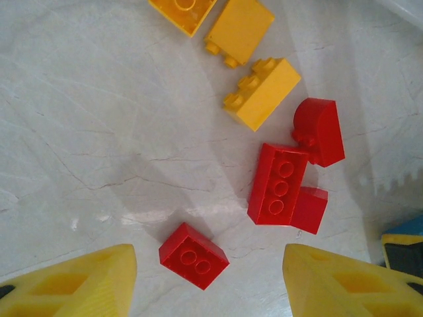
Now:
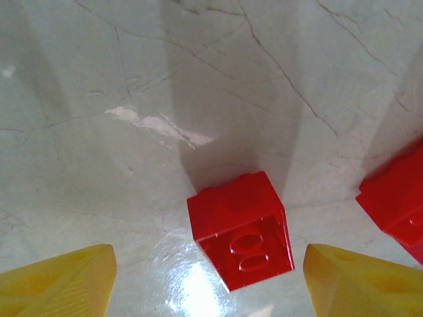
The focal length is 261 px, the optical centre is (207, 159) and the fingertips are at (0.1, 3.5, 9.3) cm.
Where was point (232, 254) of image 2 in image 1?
[186, 265]
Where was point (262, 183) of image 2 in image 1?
[183, 226]
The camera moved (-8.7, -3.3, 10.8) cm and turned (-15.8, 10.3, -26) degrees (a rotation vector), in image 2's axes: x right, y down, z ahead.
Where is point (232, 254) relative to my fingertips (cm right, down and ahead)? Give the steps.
In image 1: (186, 265)
Lens distortion: small
With the camera's turn undone = (186, 265) rotated by (15.8, -10.3, 26) degrees = (113, 163)
Disparity in x = 113 − 232 = -119 px
Pixels from centre = 113 − 207 = -94 px
Depth = (focal length × move right − pixels from centre × move ahead) / disparity = (261 × (-8.7) − (-94) × 10.8) / (-119) = (-2270.7 − (-1015.2)) / (-119) = -1255.5 / (-119) = 10.6 cm
Right of the camera = (x − centre x) × depth / focal length = (232 − 207) × 10.6 / 261 = 1.0 cm
Down from the camera = (y − centre y) × depth / focal length = (254 − 159) × 10.6 / 261 = 3.9 cm
From the fingertips = (right, down, depth) − fingertips = (1.0, 3.9, 10.6) − (0.1, 3.5, 9.3) = (0.9, 0.4, 1.3) cm
Between the fingers? maybe
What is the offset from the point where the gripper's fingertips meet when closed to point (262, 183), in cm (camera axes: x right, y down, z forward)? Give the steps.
In image 1: (183, 226)
Lens distortion: small
With the camera's turn undone = (183, 226) rotated by (15.8, -10.3, 26) degrees = (125, 128)
Disparity in x = 125 − 262 = -137 px
Pixels from centre = 125 − 207 = -82 px
Depth = (focal length × move right − pixels from centre × move ahead) / disparity = (261 × (-8.7) − (-82) × 10.8) / (-137) = (-2270.7 − (-885.6)) / (-137) = -1385.1 / (-137) = 10.1 cm
Right of the camera = (x − centre x) × depth / focal length = (262 − 207) × 10.1 / 261 = 2.1 cm
Down from the camera = (y − centre y) × depth / focal length = (183 − 159) × 10.1 / 261 = 0.9 cm
From the fingertips = (right, down, depth) − fingertips = (2.1, 0.9, 10.1) − (0.1, 3.5, 9.3) = (2.0, -2.6, 0.8) cm
Between the fingers? no
